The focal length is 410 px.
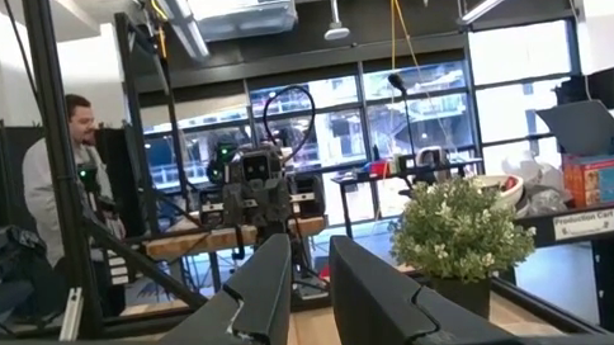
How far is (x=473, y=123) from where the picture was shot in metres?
4.831

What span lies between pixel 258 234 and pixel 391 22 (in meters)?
4.664

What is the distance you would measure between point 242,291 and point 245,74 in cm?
474.8

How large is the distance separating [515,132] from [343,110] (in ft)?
6.551

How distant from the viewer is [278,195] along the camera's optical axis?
1.978 feet

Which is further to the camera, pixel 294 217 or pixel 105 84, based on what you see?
pixel 105 84

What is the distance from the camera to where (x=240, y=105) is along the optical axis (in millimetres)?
4618

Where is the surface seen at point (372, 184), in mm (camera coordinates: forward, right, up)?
(4692, 719, -138)

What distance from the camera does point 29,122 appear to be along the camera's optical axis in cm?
336.1

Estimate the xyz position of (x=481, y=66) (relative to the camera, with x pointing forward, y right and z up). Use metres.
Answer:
(4.883, 1.976, 1.203)

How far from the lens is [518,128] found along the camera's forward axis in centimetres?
489.2

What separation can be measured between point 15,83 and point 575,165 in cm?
390.2

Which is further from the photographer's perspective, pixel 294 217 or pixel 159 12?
pixel 159 12

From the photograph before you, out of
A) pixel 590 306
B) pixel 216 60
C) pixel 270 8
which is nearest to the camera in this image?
pixel 590 306

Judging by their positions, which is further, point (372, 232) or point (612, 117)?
point (372, 232)

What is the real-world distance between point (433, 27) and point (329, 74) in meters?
1.304

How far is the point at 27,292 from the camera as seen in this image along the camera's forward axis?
8.492 feet

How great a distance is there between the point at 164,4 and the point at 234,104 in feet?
4.648

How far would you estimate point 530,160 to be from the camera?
1511 mm

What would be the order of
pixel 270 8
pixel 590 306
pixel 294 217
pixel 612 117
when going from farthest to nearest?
pixel 270 8 > pixel 590 306 > pixel 612 117 > pixel 294 217

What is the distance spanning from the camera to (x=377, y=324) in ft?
0.235

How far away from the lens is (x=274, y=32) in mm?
4625

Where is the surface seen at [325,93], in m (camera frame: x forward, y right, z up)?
(4.716, 0.196, 0.889)
